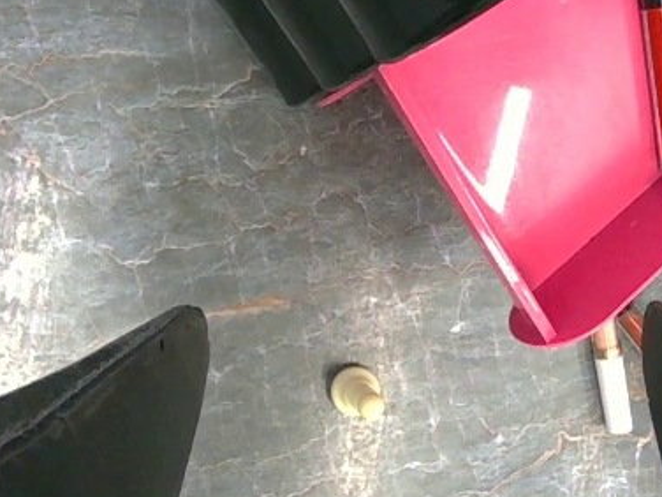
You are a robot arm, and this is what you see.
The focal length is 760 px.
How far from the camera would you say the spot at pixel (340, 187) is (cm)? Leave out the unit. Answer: 33.0
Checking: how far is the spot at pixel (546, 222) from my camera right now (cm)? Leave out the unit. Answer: 28.1
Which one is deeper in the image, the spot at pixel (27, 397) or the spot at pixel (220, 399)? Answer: spot at pixel (220, 399)
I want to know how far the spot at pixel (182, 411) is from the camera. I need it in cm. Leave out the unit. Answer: 13.8
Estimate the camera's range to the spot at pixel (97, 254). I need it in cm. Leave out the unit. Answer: 31.0
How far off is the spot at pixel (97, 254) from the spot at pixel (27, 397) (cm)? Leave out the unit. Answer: 21.5
